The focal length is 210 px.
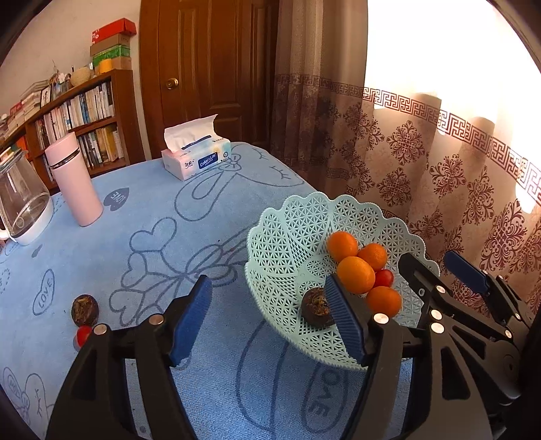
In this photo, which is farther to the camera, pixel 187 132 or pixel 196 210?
pixel 187 132

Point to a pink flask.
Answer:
(74,179)

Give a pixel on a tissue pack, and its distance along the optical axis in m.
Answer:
(196, 156), 0.364 m

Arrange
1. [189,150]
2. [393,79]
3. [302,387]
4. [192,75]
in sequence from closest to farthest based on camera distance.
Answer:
[302,387] → [189,150] → [393,79] → [192,75]

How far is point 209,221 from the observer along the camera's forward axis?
0.286 metres

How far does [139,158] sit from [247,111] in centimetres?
71.9

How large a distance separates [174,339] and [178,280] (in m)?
0.163

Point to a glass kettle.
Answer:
(24, 203)

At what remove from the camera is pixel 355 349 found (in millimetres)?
66

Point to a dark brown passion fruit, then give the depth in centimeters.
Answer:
(316, 306), 17.1 centimeters

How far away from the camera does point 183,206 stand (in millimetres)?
307

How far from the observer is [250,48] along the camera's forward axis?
872mm

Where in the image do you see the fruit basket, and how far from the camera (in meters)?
(291, 237), 0.242 meters

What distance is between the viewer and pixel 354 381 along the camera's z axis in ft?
0.434

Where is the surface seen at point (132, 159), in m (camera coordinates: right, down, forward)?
(-0.765, -0.359, 0.951)

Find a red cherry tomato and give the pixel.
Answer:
(384, 278)

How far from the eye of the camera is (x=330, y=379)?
0.137 m

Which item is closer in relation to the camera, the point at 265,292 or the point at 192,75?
the point at 265,292

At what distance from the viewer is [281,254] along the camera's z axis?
0.739ft

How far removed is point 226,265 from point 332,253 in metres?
0.124

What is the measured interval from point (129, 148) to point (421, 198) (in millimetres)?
1290

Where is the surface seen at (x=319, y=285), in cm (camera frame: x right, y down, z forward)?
(5.5, 6.7, 21.3)

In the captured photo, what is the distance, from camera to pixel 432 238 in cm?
46.2
